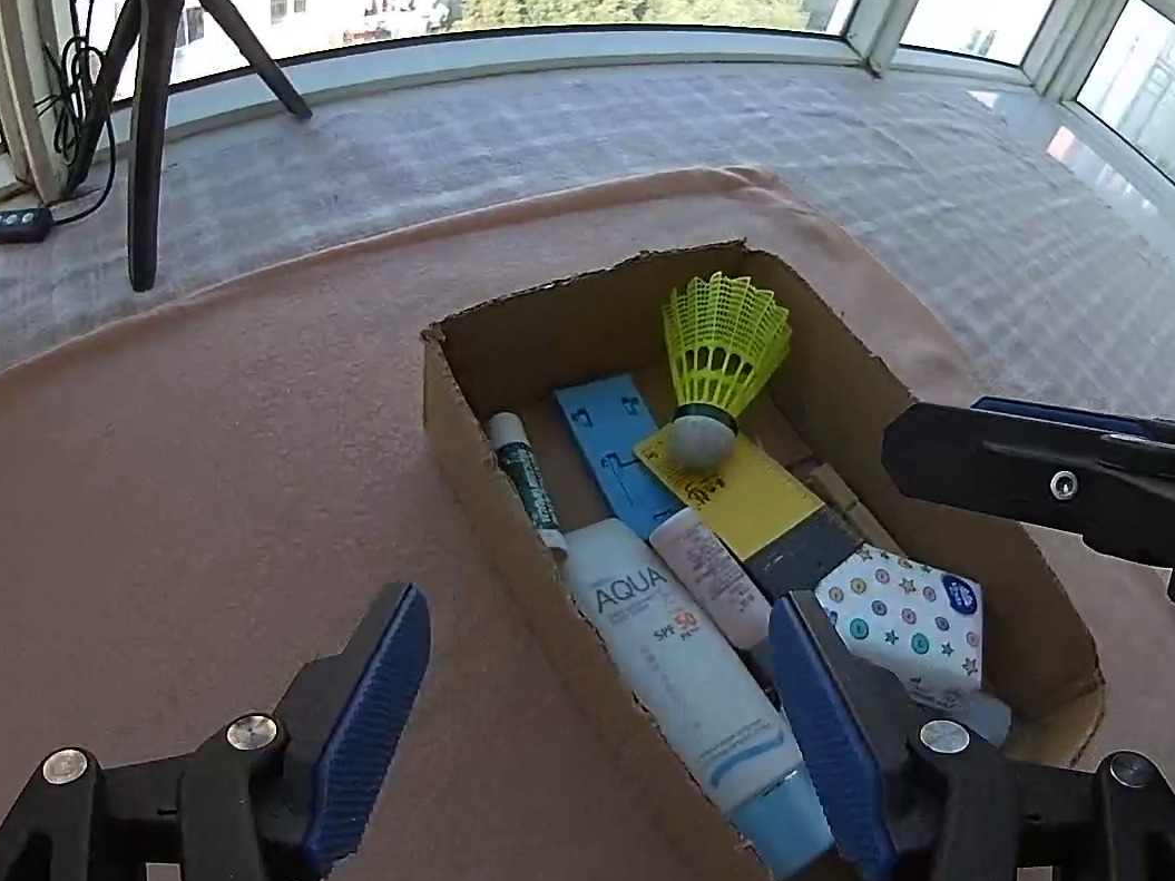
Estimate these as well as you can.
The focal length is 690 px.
Which of the shuttlecock or the power strip does not have the other one to its right, from the camera's view?
1) the shuttlecock 2) the power strip
1) the shuttlecock
If the arm must grab whichever item is horizontally nearer the left edge of the image, which does it take, the power strip or the shuttlecock?
1) the shuttlecock 2) the power strip
2) the power strip
